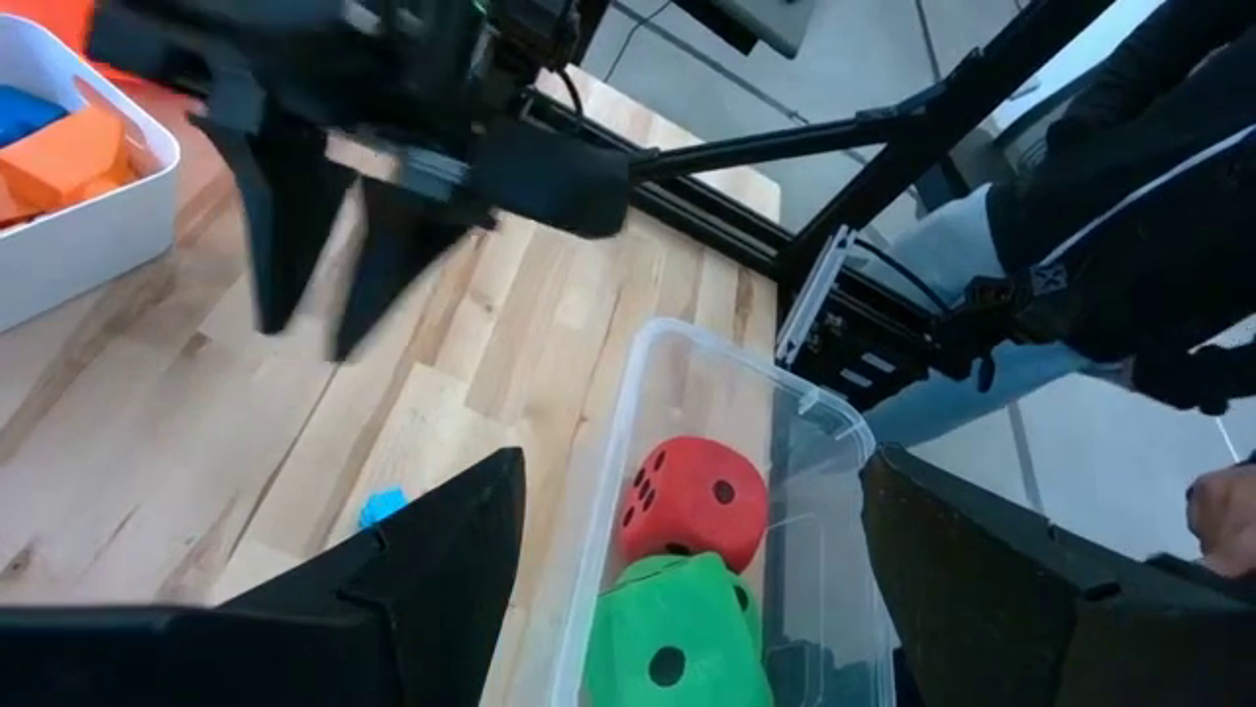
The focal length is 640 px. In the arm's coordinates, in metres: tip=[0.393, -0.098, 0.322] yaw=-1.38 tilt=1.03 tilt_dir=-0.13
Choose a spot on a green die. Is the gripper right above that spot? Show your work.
Green die: at (674, 656)
Going straight down, the gripper lands at: (379, 693)
Offset right in the picture ~ 0.109 m
Offset up in the picture ~ 0.006 m
Picture right, in the arm's axes = (cos(yaw), sin(yaw)) = (cos(-1.38), sin(-1.38)) = (0.190, -0.982)
Picture up, in the arm's axes = (-sin(yaw), cos(yaw)) = (0.982, 0.190)
Move = offset right * picture right + offset up * picture up = 0.109 * (0.190, -0.982) + 0.006 * (0.982, 0.190) = (0.027, -0.106) m
New position = tip + move = (0.393, -0.098) + (0.027, -0.106) = (0.420, -0.204) m
Length of the move = sqrt(0.027**2 + (-0.106)**2) = 0.109 m
Lined up (within 0.02 m)? 0.109 >= 0.02, so no
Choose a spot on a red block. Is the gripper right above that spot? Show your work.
Red block: at (695, 501)
Going straight down, the gripper lands at: (379, 693)
Offset right in the picture ~ 0.173 m
Offset up in the picture ~ 0.119 m
Picture right, in the arm's axes = (cos(yaw), sin(yaw)) = (cos(-1.38), sin(-1.38)) = (0.190, -0.982)
Picture up, in the arm's axes = (-sin(yaw), cos(yaw)) = (0.982, 0.190)
Move = offset right * picture right + offset up * picture up = 0.173 * (0.190, -0.982) + 0.119 * (0.982, 0.190) = (0.150, -0.147) m
New position = tip + move = (0.393, -0.098) + (0.150, -0.147) = (0.543, -0.245) m
Length of the move = sqrt(0.150**2 + (-0.147)**2) = 0.210 m
Lined up (within 0.02 m)? 0.210 >= 0.02, so no
